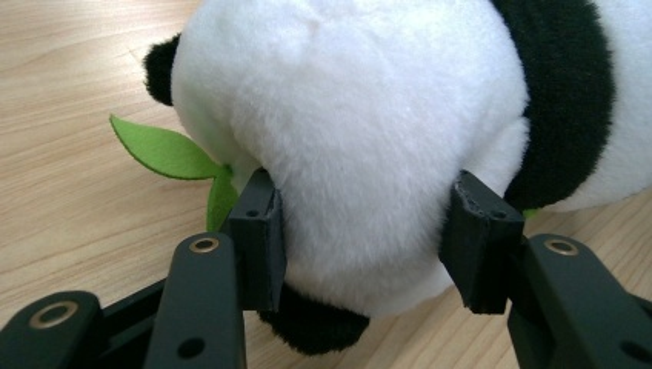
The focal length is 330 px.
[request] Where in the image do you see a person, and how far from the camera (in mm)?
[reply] The camera can't see the person from here.
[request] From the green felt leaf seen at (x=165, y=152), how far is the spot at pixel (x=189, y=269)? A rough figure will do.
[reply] roughly 64 mm
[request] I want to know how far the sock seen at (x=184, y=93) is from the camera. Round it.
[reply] I don't see any sock in this image.
